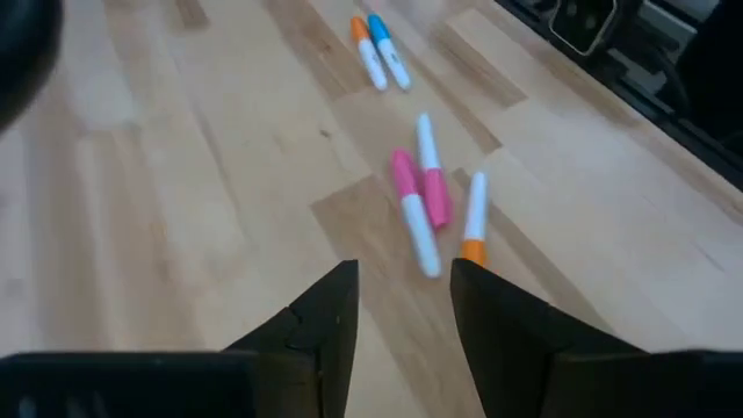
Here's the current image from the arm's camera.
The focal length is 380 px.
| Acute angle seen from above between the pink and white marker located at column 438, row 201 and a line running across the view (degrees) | 82 |
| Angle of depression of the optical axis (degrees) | 60 |
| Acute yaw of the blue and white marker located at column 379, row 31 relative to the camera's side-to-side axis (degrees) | 73 |
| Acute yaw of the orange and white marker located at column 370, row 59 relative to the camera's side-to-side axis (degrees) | 76 |
